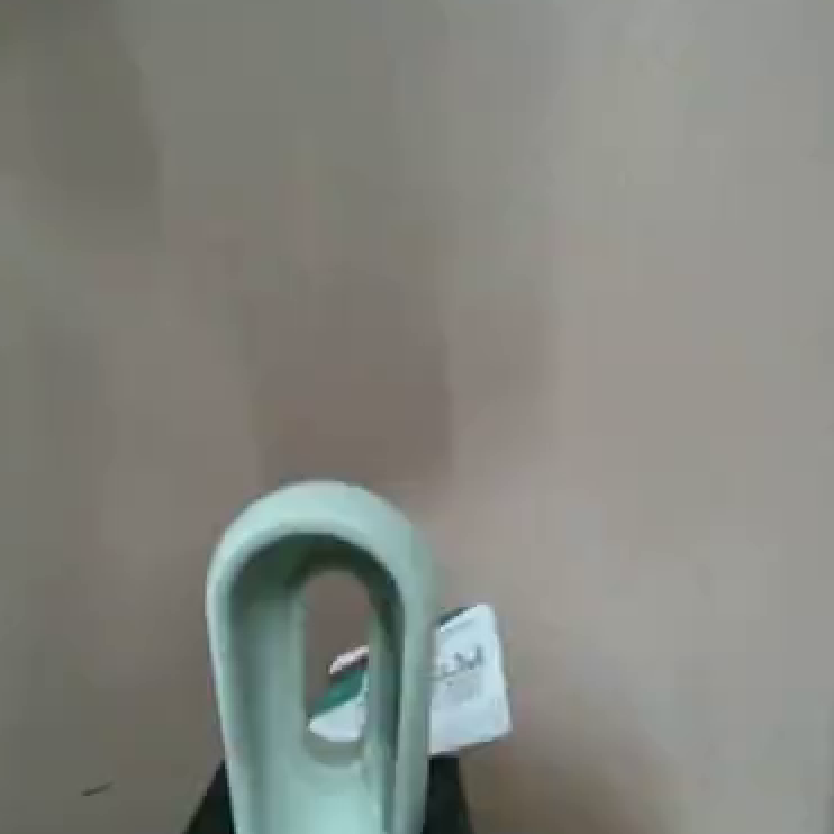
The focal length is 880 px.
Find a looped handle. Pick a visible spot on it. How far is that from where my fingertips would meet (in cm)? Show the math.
Where the fingertips would meet: pixel (344, 803), depth: about 15.6 cm
Looped handle: pixel (329, 821), depth: about 15.2 cm
Forward = object depth - fingertip depth = 15.2 - 15.6 = -0.4 cm
Right of the fingertips: about -0.2 cm
Down from the fingertips: about 0.2 cm
Straight-line distance = sqrt(forward^2 + right^2 + down^2) = sqrt((-0.4)^2 + (-0.2)^2 + 0.2^2) = 0.5 cm
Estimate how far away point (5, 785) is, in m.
0.285
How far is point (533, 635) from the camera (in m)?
0.256
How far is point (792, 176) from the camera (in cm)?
22.3
